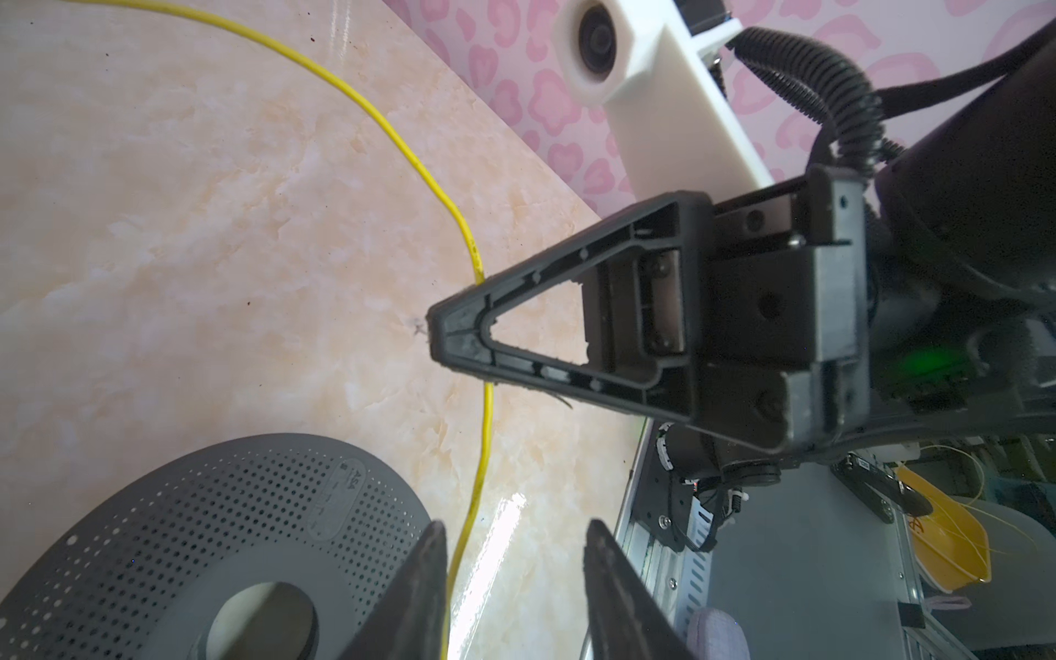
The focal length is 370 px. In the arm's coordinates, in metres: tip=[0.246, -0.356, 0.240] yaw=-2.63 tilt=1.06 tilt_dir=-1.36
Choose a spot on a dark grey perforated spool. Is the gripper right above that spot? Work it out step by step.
Dark grey perforated spool: at (284, 507)
Going straight down, the gripper lands at: (380, 552)
Error right in the picture ≈ -0.056 m
Error up in the picture ≈ 0.020 m
Picture right, in the arm's axes = (cos(yaw), sin(yaw)) = (cos(-2.63), sin(-2.63)) = (-0.872, -0.490)
Picture up, in the arm's axes = (-sin(yaw), cos(yaw)) = (0.490, -0.872)
Move = error right × picture right + error up × picture up = -0.056 × (-0.872, -0.490) + 0.020 × (0.490, -0.872) = (0.059, 0.010) m
Goal = tip + move = (0.246, -0.356) + (0.059, 0.010) = (0.305, -0.346) m
Length of the move = √(0.059² + 0.010²) = 0.060 m
Lined up (within 0.02 m)? 0.060 ≥ 0.02, so no
